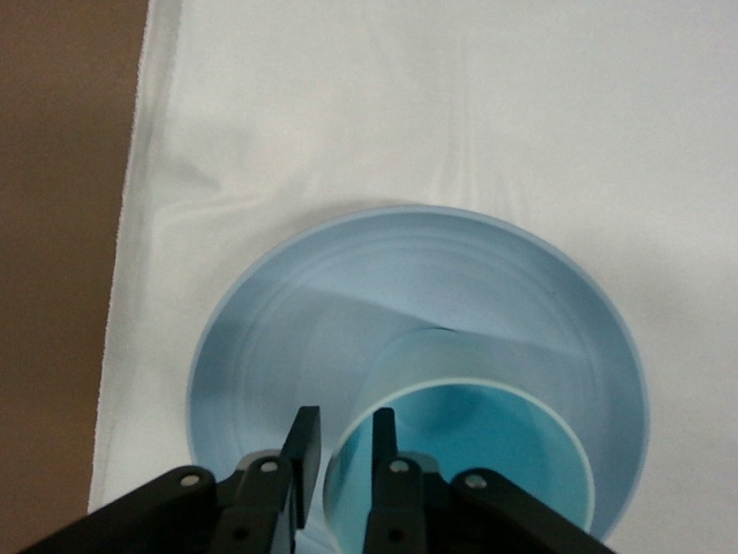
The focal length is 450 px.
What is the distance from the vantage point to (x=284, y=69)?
0.186 m

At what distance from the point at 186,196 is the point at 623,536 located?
26.6 cm

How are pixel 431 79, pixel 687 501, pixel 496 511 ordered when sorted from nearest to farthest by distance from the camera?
1. pixel 496 511
2. pixel 431 79
3. pixel 687 501

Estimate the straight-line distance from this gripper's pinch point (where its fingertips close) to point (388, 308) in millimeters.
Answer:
63

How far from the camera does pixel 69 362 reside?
0.217 m

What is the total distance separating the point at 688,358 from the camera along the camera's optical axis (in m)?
0.202

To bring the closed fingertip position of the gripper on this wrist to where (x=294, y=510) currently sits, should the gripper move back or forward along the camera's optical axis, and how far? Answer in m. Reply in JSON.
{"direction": "back", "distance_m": 0.042}

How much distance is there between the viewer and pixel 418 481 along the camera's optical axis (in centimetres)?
11.3

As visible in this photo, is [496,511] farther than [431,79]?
No

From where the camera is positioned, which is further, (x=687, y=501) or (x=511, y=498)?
(x=687, y=501)

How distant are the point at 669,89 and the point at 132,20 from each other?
0.225 meters

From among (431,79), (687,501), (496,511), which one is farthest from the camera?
(687,501)

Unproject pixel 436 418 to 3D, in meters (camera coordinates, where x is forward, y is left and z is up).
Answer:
(0.208, -0.030, -0.063)

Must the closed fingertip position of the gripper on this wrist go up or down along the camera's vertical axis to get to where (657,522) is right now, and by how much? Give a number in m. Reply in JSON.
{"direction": "down", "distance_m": 0.056}

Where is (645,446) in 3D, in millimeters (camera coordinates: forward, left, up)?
(201, -124, -75)

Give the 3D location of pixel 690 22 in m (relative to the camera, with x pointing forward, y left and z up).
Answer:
(0.176, -0.126, 0.103)

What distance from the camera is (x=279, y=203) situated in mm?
196

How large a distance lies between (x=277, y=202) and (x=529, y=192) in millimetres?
109

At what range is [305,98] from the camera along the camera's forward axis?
7.39 inches

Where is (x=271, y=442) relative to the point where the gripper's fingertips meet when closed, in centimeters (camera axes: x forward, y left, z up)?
(4.8, 3.8, -1.4)

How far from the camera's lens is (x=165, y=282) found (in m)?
0.206

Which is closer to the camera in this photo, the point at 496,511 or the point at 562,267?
the point at 496,511

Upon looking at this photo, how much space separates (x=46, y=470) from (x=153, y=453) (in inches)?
2.33

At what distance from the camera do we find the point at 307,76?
0.610 feet

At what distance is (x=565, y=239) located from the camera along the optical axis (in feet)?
0.637

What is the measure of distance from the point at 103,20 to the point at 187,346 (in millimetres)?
146
